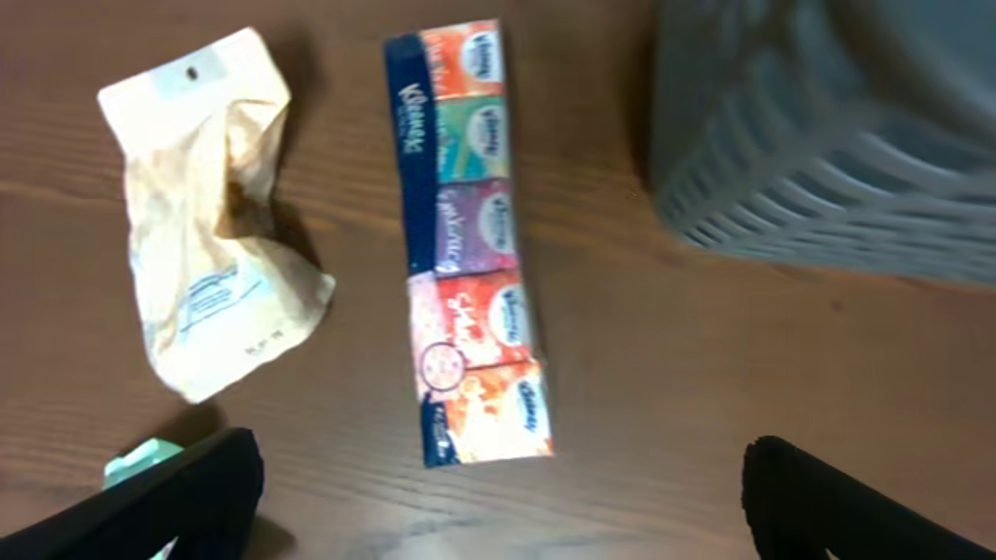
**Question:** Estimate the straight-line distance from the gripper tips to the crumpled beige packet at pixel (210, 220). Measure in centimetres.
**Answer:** Roughly 27.2 cm

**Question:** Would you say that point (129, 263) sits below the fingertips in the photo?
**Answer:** No

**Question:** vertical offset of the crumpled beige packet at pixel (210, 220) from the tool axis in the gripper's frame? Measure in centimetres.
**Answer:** Down: 2.6 cm

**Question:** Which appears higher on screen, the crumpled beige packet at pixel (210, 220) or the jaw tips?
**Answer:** The crumpled beige packet at pixel (210, 220)

